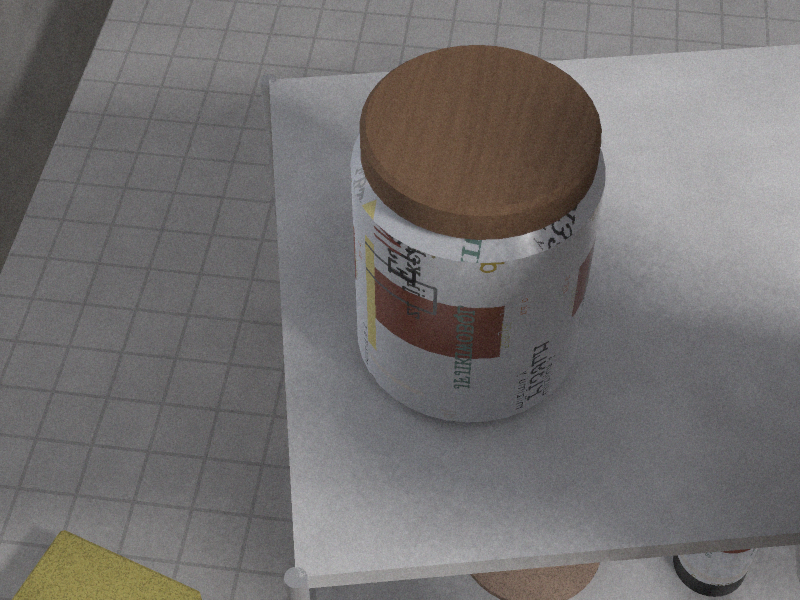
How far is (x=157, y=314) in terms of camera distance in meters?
0.938

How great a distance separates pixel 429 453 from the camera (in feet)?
1.604

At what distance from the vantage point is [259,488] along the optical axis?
85.1cm

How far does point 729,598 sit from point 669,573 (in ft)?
0.123

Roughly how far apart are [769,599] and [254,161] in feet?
1.635

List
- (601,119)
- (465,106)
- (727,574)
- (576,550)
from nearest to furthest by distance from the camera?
(465,106), (576,550), (601,119), (727,574)

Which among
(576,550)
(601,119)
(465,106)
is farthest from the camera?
(601,119)

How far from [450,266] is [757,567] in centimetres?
46.7

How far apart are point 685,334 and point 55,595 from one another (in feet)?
1.383

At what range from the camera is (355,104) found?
0.603 m

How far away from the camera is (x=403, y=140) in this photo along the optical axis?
424mm

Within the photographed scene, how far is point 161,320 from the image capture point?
0.935m

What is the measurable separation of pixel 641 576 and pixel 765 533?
346 mm

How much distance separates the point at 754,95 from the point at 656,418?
187 millimetres

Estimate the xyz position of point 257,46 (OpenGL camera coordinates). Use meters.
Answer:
(-0.119, 0.212, -1.114)

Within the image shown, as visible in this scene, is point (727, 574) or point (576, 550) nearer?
point (576, 550)

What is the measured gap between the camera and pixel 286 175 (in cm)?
57.6

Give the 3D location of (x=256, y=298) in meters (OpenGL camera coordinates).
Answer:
(-0.102, 0.001, -0.947)

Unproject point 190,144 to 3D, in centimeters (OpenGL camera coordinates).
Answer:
(-16.4, 12.2, -104.2)

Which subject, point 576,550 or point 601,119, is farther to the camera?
point 601,119

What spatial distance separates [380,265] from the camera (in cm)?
44.3

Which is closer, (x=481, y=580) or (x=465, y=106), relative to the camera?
(x=465, y=106)

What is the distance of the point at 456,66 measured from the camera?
17.53 inches
